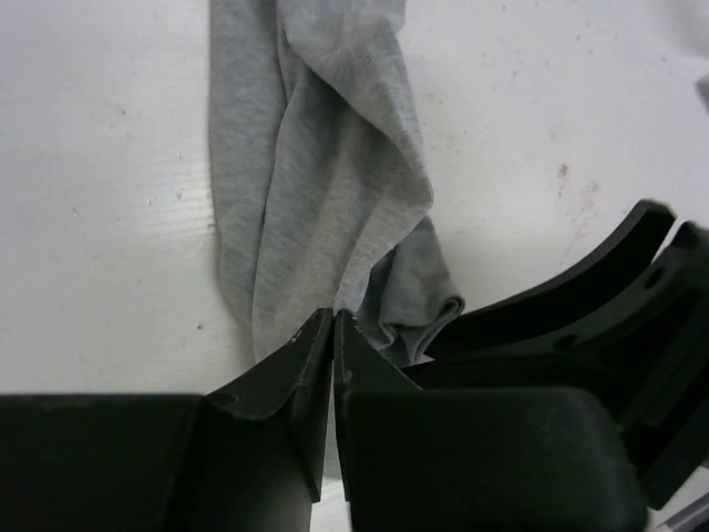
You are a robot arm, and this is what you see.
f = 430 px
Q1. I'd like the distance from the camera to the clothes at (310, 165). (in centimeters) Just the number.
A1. 22.4

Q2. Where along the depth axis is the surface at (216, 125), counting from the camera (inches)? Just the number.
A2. 8.3

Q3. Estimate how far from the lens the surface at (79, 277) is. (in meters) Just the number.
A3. 0.184

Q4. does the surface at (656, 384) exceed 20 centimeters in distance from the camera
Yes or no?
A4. No

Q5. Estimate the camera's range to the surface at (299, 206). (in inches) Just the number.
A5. 8.7

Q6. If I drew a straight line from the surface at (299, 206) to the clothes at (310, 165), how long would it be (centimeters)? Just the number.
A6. 2.3

